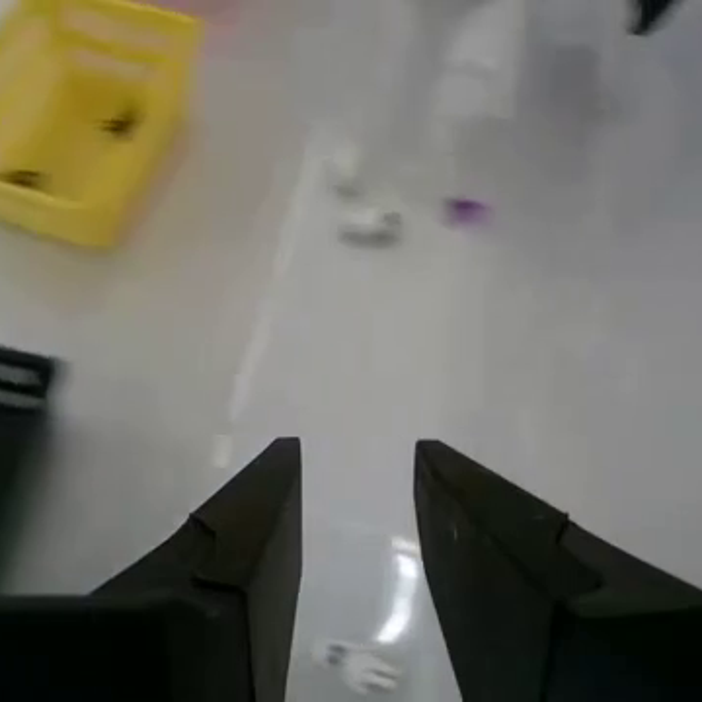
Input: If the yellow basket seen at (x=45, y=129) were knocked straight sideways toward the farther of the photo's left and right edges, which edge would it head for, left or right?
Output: right
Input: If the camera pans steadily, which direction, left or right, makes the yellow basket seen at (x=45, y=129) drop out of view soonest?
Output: right
